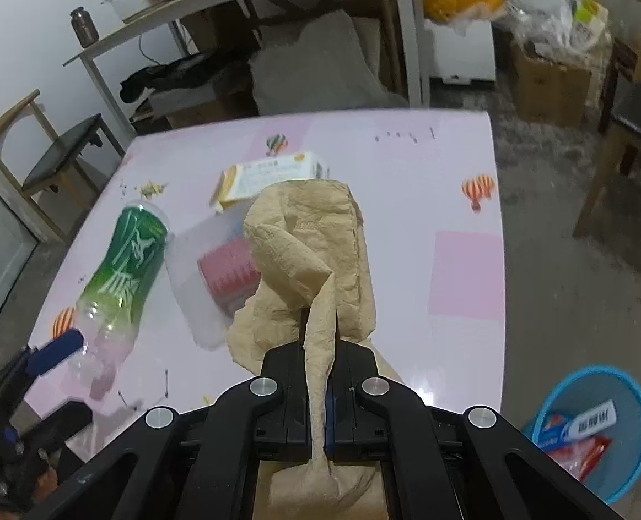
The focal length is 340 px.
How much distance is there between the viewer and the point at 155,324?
33.6cm

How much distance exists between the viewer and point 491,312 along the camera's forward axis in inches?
10.34

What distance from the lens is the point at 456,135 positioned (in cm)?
39.3

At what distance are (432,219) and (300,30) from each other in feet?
3.89

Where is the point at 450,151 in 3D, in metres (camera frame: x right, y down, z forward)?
(0.161, -0.133, 0.381)

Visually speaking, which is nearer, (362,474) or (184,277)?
(362,474)

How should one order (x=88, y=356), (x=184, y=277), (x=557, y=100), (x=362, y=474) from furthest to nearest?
(x=557, y=100), (x=184, y=277), (x=88, y=356), (x=362, y=474)

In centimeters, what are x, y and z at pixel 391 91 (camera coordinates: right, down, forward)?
(30.1, -70.7, 128.3)

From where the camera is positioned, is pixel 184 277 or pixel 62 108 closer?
pixel 184 277

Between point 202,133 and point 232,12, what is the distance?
52.17 inches

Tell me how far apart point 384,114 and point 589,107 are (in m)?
1.33

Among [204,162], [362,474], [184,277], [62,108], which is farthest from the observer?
[62,108]

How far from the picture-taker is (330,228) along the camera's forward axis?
0.416 ft

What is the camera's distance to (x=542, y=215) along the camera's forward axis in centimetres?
82.6

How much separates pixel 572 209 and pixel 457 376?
0.90 metres

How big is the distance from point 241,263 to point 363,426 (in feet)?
0.73

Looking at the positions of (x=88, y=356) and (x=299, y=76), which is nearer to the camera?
(x=88, y=356)

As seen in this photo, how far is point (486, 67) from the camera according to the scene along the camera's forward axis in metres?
1.17

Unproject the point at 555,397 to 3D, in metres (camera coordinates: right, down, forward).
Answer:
(0.357, 0.219, 0.397)

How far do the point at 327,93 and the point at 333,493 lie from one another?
1329 millimetres

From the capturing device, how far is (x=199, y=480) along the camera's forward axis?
0.05m

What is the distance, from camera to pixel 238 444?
6.1cm

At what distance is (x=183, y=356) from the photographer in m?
0.30
